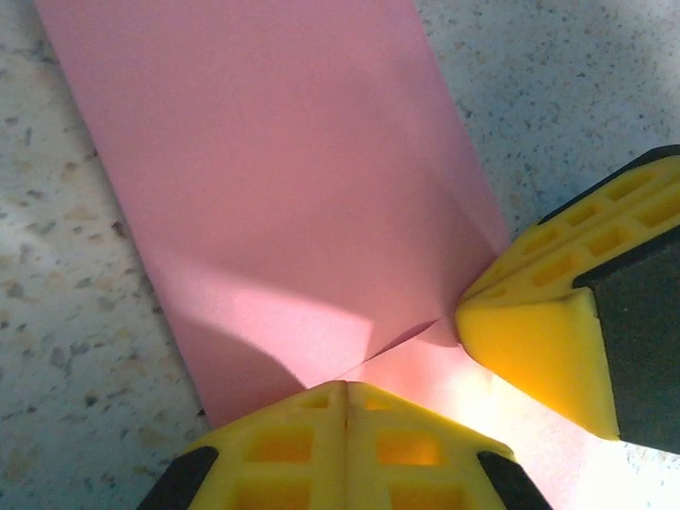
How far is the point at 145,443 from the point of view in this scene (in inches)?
3.10

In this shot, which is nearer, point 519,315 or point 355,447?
point 355,447

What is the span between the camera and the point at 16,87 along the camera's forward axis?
0.079 m

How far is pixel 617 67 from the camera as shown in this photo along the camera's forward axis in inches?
6.71

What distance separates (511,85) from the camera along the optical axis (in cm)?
14.0

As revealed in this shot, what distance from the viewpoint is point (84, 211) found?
0.263 feet

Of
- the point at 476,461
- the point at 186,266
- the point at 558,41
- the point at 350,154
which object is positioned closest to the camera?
the point at 476,461

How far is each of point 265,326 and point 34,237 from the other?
0.047 metres

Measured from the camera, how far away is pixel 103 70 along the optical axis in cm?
8.6

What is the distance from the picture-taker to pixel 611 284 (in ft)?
0.246

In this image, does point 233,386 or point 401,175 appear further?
point 401,175

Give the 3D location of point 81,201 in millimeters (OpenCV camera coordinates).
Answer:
(-51, -10, 80)

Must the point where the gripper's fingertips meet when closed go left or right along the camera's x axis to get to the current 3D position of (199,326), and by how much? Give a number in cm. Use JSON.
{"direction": "left", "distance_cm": 3.1}

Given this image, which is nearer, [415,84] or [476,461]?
[476,461]

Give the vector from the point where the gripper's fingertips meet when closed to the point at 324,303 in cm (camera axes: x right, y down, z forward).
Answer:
(-0.5, -2.3, 0.6)

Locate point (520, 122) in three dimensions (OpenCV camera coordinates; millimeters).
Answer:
(61, -44, 139)

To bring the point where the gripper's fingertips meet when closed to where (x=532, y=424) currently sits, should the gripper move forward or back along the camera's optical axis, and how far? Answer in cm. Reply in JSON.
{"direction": "forward", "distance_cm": 2.8}

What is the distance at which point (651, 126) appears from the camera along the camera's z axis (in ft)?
0.573

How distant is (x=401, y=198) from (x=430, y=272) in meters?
0.022

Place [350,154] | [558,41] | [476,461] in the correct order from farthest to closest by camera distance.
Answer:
[558,41]
[350,154]
[476,461]

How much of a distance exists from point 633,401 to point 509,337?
2.6 cm

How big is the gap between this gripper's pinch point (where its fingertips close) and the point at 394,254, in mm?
40

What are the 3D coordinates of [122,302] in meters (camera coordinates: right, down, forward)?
(-0.043, 0.009, 0.081)

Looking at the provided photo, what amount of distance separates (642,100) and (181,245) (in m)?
0.195

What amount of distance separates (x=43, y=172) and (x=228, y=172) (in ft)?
0.116

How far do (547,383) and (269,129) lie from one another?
8.7cm

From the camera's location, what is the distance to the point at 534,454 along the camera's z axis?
0.392ft
